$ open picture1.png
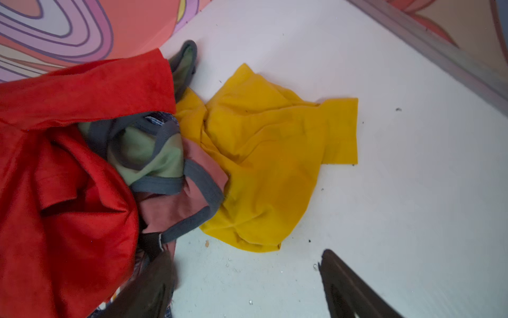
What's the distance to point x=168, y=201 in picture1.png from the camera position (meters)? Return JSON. {"result_m": 0.199}
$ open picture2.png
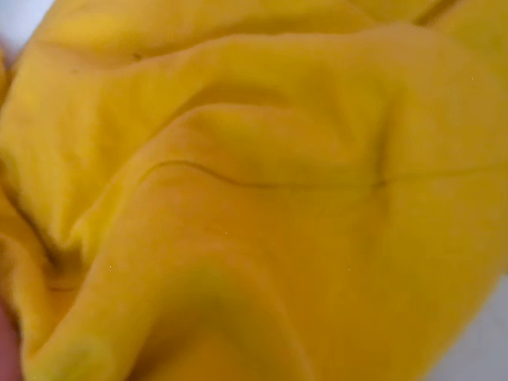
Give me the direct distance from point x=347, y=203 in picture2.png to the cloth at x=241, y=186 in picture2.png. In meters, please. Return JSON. {"result_m": 0.024}
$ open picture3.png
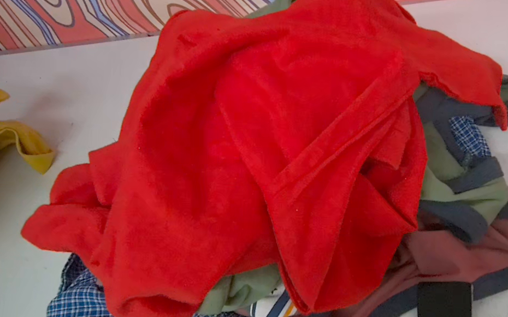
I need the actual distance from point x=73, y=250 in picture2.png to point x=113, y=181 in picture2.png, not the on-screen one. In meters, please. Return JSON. {"result_m": 0.021}
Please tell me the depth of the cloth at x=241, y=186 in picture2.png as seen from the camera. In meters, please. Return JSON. {"result_m": 0.093}
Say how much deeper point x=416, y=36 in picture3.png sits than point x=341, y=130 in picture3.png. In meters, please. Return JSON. {"result_m": 0.072}
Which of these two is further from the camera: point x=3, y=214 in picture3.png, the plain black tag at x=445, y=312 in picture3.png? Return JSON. {"result": "point x=3, y=214 in picture3.png"}
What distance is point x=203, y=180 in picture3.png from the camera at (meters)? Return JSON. {"result_m": 0.214}
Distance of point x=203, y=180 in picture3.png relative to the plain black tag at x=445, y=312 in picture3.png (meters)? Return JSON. {"result_m": 0.189}
